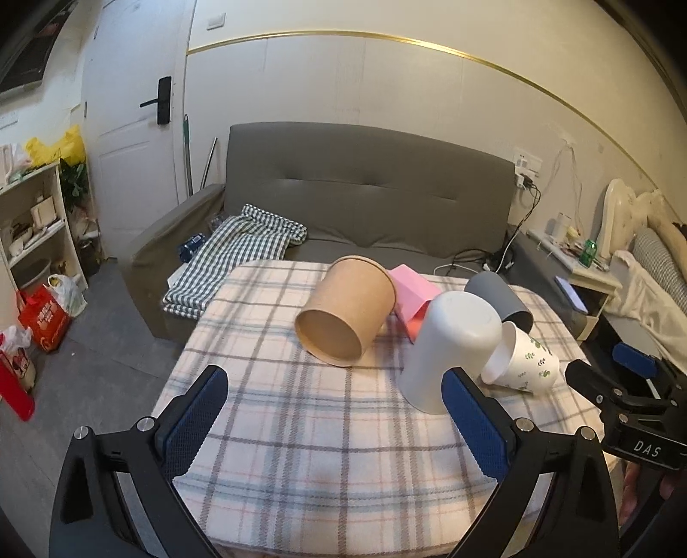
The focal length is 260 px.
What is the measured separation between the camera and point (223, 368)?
0.245 meters

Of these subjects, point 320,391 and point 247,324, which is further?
point 247,324

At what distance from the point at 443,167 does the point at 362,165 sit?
302 millimetres

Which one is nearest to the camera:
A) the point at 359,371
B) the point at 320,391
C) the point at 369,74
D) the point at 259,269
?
the point at 320,391

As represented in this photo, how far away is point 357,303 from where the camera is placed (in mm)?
236

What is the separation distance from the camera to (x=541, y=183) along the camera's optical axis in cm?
87.0

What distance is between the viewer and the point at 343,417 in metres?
0.215

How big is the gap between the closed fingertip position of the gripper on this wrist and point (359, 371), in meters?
0.139

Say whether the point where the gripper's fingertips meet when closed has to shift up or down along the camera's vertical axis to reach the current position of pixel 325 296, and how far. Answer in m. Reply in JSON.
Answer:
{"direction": "up", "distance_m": 0.032}

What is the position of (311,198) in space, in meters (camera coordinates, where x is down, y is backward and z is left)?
(-0.351, -0.926, 0.082)

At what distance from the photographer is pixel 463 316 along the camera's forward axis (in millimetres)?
184

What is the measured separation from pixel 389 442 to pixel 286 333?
0.163 metres

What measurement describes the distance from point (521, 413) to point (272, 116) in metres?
1.169

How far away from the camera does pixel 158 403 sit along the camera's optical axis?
19.6 centimetres

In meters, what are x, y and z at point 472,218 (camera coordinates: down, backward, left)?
(-0.292, -0.892, -0.536)

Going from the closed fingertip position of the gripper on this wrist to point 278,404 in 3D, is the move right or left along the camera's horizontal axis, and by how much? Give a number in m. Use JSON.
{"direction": "left", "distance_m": 0.050}

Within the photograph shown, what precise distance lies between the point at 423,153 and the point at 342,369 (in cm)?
85.8

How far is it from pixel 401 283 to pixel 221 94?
44.60 inches

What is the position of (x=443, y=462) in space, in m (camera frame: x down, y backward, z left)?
(0.144, -0.178, -0.093)

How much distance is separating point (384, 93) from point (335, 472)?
1.114 m

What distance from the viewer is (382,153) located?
0.832 meters

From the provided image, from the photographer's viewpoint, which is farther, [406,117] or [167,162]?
[167,162]

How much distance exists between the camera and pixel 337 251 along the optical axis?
0.920m

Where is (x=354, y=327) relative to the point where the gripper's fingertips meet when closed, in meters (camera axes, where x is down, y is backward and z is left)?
(-0.006, -0.092, -0.018)

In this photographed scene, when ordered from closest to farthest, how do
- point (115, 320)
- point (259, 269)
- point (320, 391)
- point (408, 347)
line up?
point (320, 391) < point (408, 347) < point (259, 269) < point (115, 320)

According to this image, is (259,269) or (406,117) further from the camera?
(406,117)

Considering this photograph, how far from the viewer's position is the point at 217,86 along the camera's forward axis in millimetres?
791
